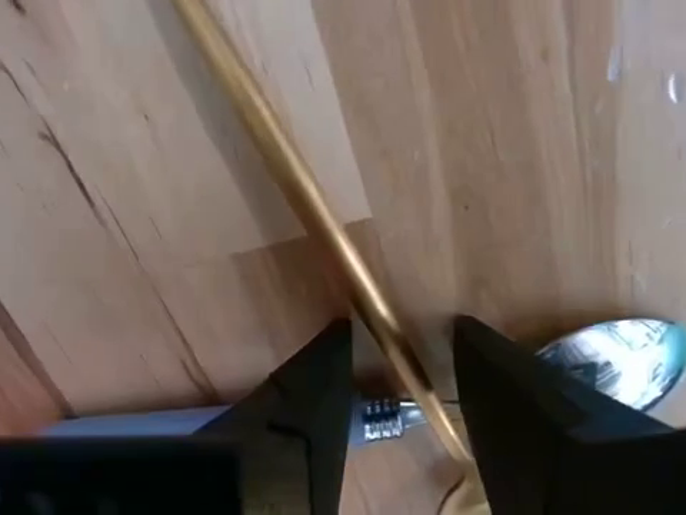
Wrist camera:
Question: Someone directly behind the camera, looking where it looks, wants to face the silver bowl seen at (613, 356). Should they turn right or left?
Answer: right

Question: Suppose the silver bowl seen at (613, 356) gets nudged to the left in the picture; would it end up more centred?
Answer: yes

